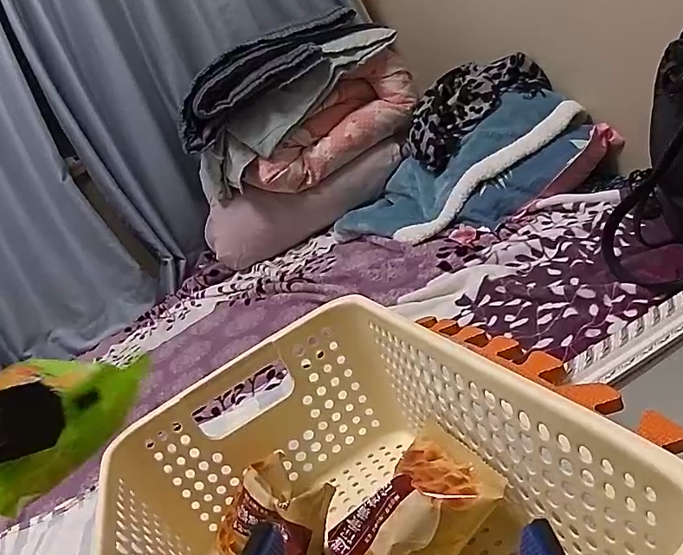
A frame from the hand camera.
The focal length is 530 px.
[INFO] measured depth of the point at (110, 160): 1388 millimetres
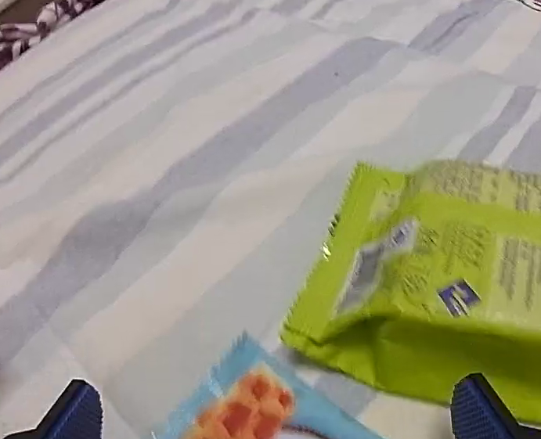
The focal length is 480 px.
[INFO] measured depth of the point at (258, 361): 153 millimetres
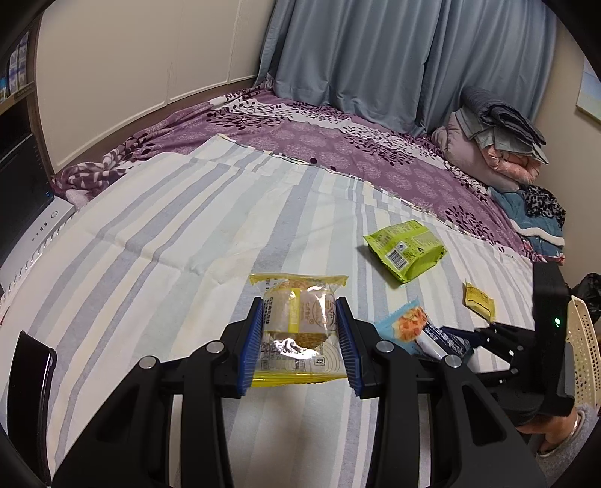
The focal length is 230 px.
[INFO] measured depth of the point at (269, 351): 106 millimetres
